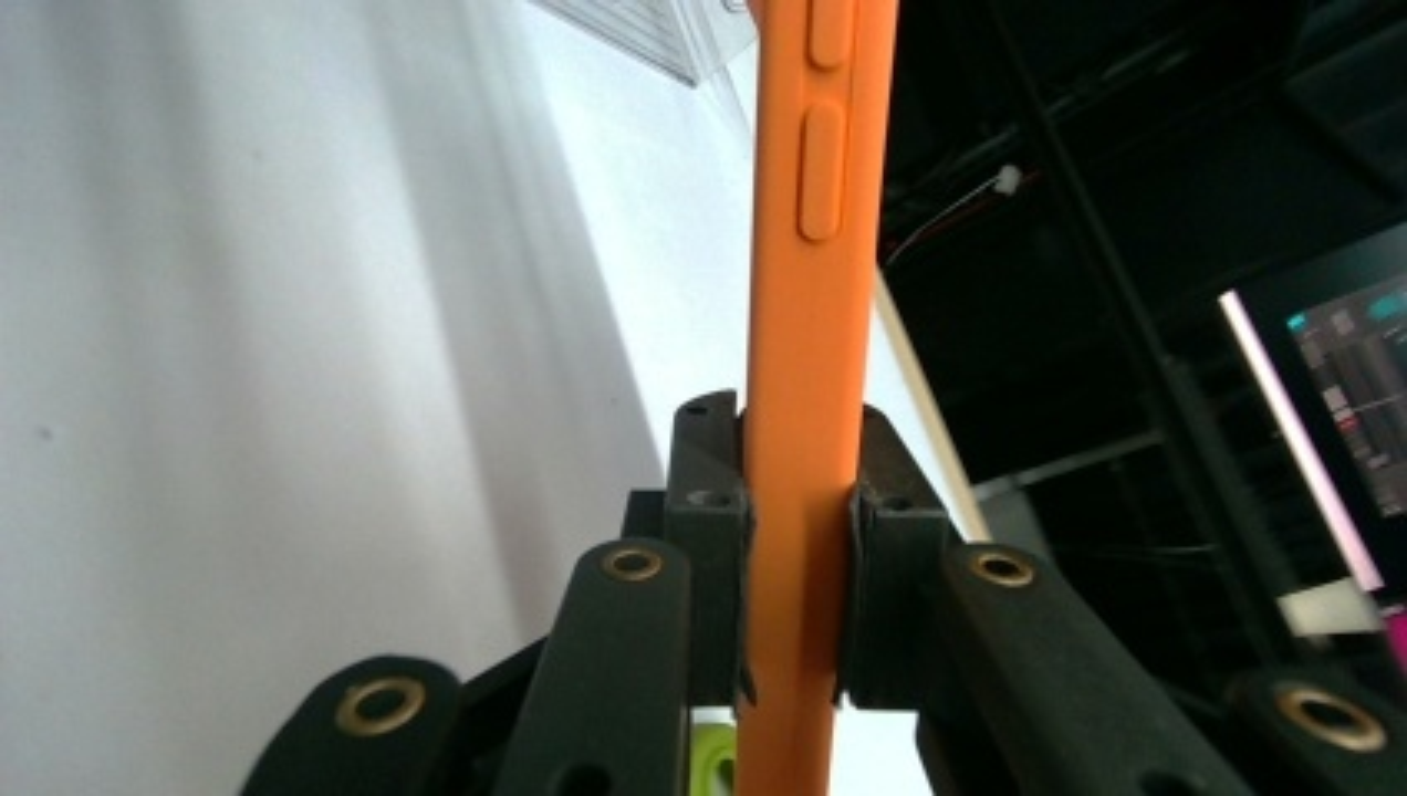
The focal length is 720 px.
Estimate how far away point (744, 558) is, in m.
0.076
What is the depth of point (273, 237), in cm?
15.2
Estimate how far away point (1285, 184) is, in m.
1.171
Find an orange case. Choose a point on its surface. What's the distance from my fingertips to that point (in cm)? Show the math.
Where the fingertips would meet: pixel (759, 439), depth ≈ 11.2 cm
Orange case: pixel (827, 38), depth ≈ 6.7 cm
Ahead = object depth - fingertip depth = 6.7 - 11.2 = -4.5 cm
Right of the fingertips ≈ 0.3 cm
Down from the fingertips ≈ -4.0 cm
Total distance = √(ahead² + right² + down²) = √((-4.5)² + 0.3² + (-4.0)²) = 6.0 cm
